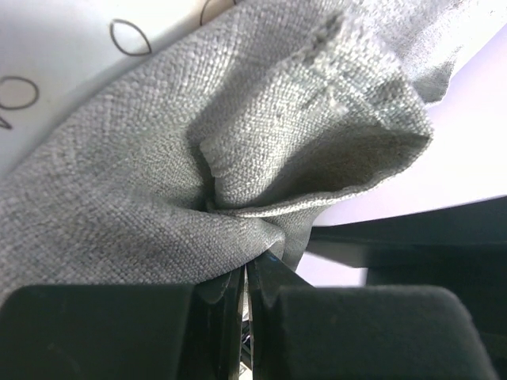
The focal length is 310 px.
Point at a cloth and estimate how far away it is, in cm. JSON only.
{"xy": [203, 162], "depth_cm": 8.2}
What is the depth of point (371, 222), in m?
0.165
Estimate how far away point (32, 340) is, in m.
0.030
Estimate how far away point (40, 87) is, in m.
0.044
